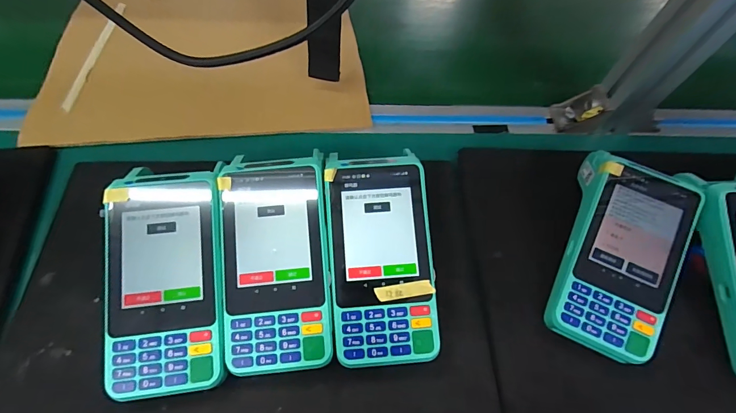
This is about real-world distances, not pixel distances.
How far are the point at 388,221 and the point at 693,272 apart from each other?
0.268 m

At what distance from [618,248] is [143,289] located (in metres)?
0.350

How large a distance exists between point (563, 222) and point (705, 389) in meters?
0.161

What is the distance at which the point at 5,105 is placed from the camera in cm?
41.4

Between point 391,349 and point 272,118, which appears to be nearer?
point 391,349

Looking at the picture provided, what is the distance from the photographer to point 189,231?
0.266 meters

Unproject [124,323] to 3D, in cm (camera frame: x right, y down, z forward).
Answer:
(-16.4, 7.8, 25.2)

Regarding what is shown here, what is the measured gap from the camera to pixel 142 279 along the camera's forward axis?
0.848ft

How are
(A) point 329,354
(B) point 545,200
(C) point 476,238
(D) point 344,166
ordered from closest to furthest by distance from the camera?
(A) point 329,354
(D) point 344,166
(C) point 476,238
(B) point 545,200

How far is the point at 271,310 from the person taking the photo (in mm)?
261

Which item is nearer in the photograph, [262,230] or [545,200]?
[262,230]

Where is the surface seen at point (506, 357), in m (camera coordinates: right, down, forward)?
(0.105, 0.114, 0.285)

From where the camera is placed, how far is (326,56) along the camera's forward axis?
36.5 centimetres

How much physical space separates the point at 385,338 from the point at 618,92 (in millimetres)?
336

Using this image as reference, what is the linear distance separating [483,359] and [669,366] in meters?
0.153

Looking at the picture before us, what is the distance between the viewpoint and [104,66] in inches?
16.22

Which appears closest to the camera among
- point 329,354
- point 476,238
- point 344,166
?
point 329,354

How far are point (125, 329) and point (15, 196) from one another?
0.189 metres

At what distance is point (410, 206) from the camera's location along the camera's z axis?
28.1 cm

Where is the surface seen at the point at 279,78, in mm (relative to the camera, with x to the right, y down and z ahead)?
(-99, -145, 423)

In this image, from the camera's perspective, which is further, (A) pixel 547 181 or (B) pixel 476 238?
(A) pixel 547 181

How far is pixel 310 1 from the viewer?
1.071 feet

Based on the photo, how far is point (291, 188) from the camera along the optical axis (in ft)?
0.910
